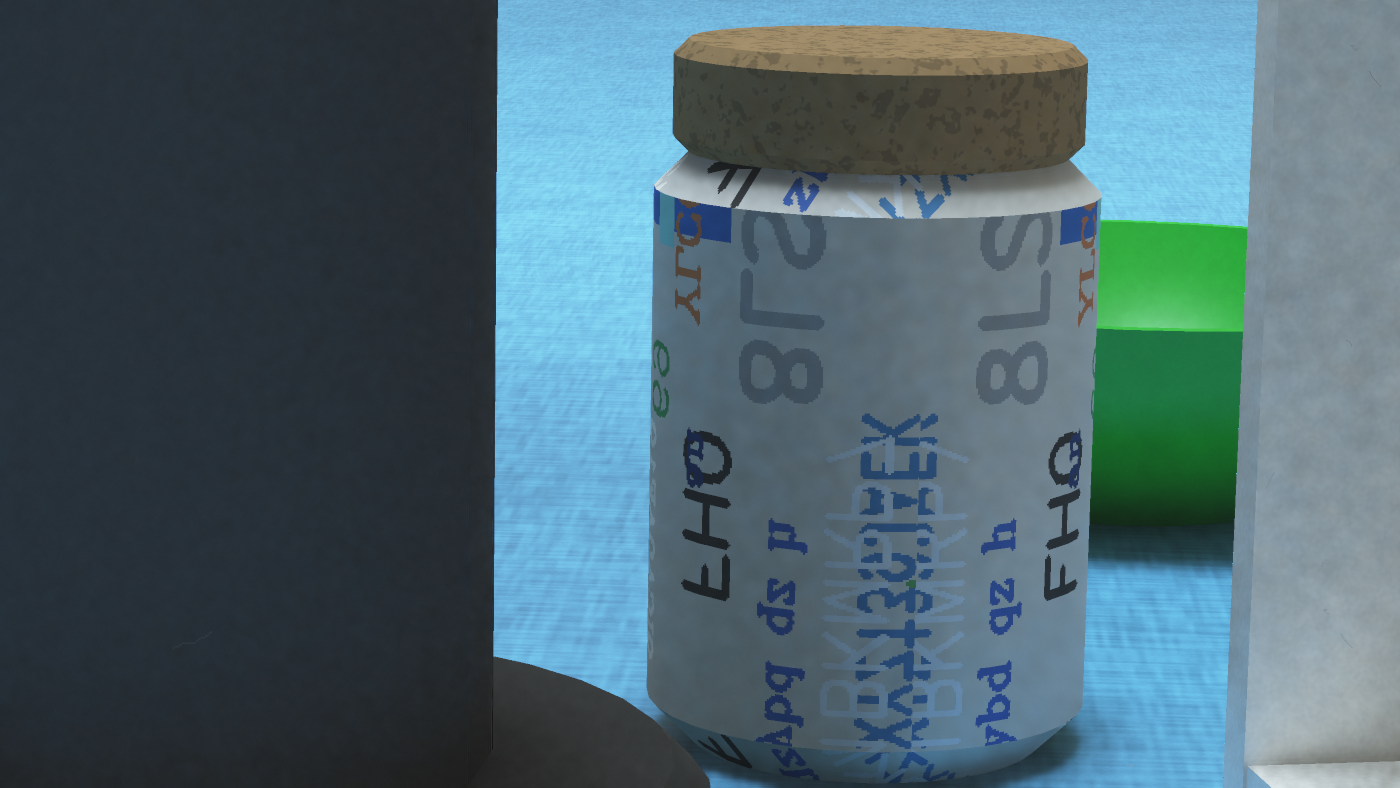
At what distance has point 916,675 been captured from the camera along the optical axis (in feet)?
1.545

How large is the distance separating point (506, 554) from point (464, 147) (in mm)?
273

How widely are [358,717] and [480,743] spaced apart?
0.024 metres

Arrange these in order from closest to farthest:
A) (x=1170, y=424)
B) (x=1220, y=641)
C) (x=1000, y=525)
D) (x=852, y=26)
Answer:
(x=1000, y=525), (x=852, y=26), (x=1220, y=641), (x=1170, y=424)

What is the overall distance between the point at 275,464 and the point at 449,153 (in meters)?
0.034

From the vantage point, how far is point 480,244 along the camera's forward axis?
349 mm

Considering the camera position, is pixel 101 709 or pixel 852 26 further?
pixel 852 26

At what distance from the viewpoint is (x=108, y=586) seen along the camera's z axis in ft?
1.078

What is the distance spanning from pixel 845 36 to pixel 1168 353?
127 millimetres

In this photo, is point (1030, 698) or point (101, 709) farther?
point (1030, 698)

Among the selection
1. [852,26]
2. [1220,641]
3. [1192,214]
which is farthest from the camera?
[1192,214]

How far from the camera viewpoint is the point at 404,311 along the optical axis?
336 millimetres

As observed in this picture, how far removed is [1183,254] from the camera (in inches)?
28.50

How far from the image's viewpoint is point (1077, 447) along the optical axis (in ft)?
1.581

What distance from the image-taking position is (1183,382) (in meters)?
0.600

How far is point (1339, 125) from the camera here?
0.448m

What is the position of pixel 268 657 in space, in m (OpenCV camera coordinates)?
(-0.040, 0.024, 0.333)

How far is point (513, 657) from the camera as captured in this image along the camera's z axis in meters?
0.541

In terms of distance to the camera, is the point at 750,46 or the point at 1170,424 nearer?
the point at 750,46

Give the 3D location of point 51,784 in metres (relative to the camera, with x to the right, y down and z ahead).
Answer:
(-0.060, 0.036, 0.333)

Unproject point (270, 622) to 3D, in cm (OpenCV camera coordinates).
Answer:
(-4.0, 2.1, 33.2)

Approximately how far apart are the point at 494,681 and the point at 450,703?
0.044 meters

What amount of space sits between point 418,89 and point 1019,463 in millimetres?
158
